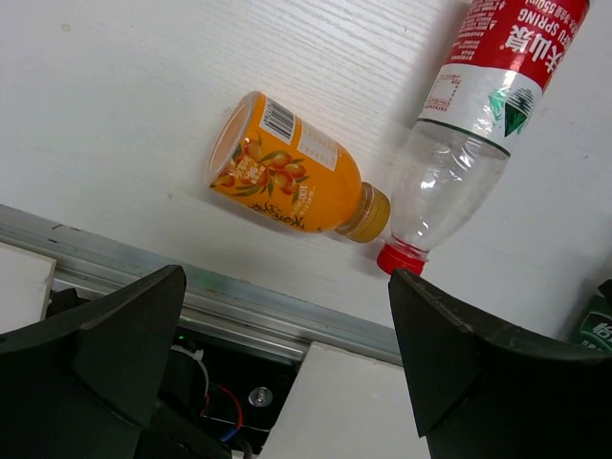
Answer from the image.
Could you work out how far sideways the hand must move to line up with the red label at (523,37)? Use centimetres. 12.6cm right
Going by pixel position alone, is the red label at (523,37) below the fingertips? No
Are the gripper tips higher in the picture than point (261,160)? No
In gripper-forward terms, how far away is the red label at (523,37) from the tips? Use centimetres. About 12.8cm
